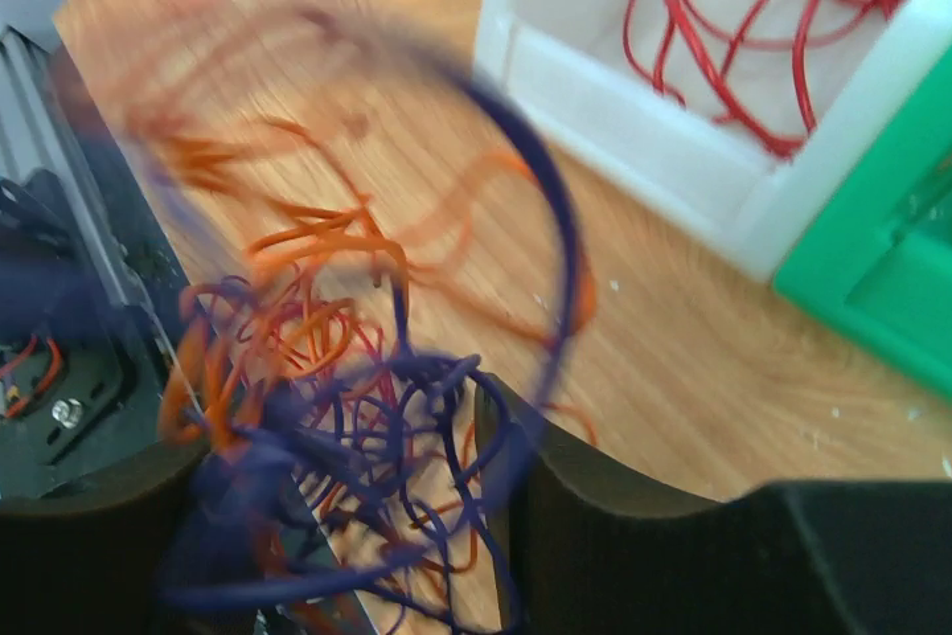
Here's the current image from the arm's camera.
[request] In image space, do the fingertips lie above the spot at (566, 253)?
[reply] no
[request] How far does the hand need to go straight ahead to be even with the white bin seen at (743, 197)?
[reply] 1.3 inches
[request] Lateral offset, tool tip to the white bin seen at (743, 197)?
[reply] right by 3.6 inches
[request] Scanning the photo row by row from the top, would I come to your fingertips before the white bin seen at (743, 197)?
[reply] no
